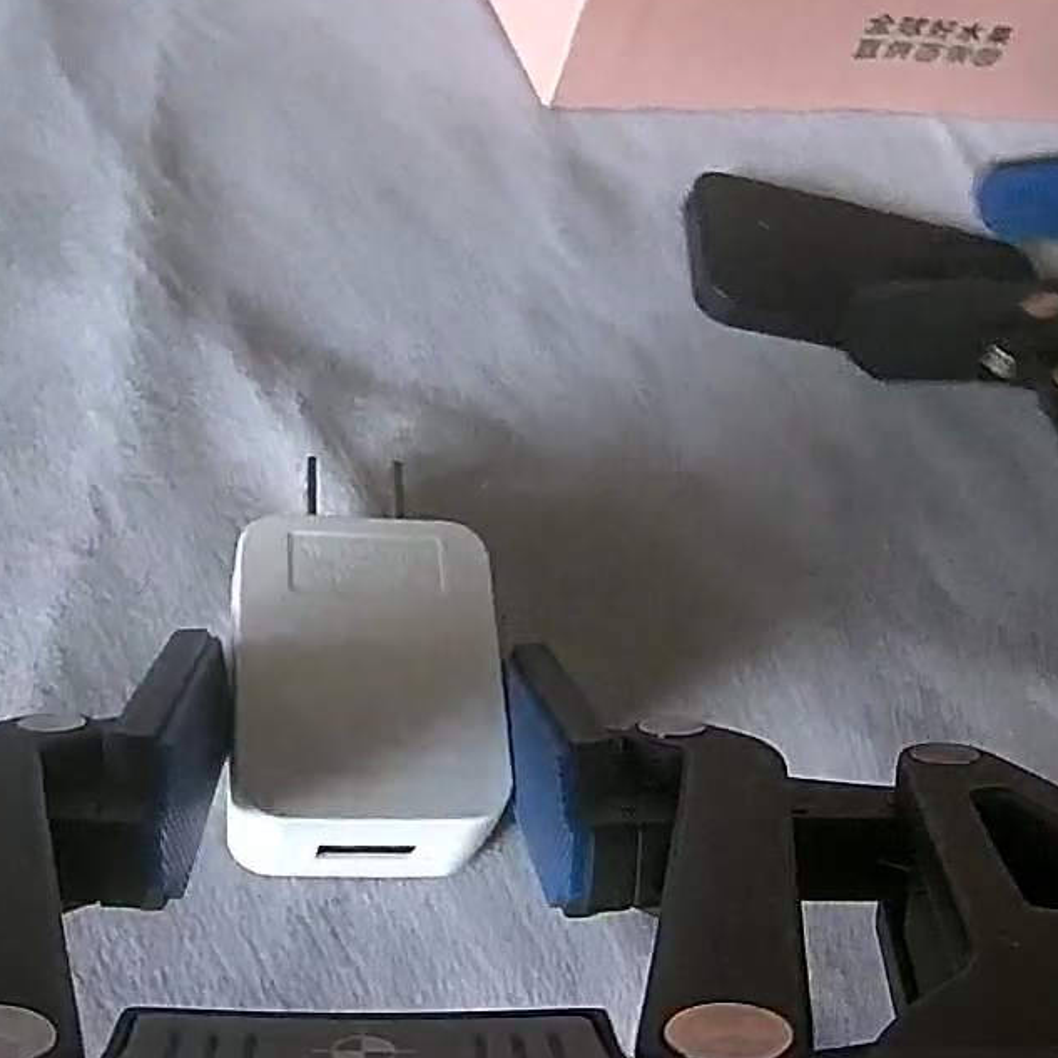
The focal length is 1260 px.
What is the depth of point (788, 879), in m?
0.076
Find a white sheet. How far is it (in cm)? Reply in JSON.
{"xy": [52, 139], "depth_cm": 23.7}
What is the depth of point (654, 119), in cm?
27.5
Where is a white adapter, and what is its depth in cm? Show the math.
Pixel: (368, 652)
Endpoints: (366, 877), (374, 521)
Size in pixels = sqrt((374 - 366)^2 + (877 - 521)^2) = 356 px
Real size ≈ 4.4 cm
Depth = focal length * real size / size in pixels = 1260 * 4.4 / 356 = 15.6 cm
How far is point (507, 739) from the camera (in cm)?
13.5
